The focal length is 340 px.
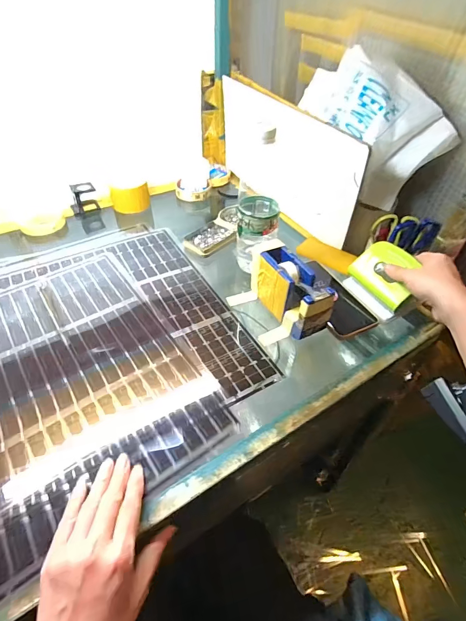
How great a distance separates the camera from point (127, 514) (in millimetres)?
295

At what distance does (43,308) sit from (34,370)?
0.118 m

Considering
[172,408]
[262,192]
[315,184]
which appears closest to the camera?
[172,408]

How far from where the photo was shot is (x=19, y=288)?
21.09 inches

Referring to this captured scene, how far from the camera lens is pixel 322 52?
685mm

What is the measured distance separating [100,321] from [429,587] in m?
1.130

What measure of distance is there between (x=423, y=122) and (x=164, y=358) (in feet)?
1.722

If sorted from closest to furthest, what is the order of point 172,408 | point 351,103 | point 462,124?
point 172,408
point 462,124
point 351,103

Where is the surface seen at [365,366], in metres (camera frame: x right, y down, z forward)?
(0.179, 0.076, 0.452)

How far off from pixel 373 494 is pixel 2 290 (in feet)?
3.804

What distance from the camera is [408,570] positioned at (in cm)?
94.3

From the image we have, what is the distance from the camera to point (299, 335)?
1.513 ft

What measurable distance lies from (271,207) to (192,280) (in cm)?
17.5

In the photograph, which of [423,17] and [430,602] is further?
[430,602]

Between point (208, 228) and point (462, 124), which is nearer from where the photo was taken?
point (462, 124)

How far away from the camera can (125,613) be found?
264 mm

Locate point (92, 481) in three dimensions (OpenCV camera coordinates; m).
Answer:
(-0.139, 0.169, 0.331)

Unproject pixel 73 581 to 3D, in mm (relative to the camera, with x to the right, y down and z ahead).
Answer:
(-121, 205, 253)

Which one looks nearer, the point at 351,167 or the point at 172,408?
the point at 172,408

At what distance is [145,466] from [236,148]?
0.713 meters

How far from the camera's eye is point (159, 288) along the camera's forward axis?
53.9 centimetres

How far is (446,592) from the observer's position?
0.907 m

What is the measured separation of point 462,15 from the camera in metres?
0.456
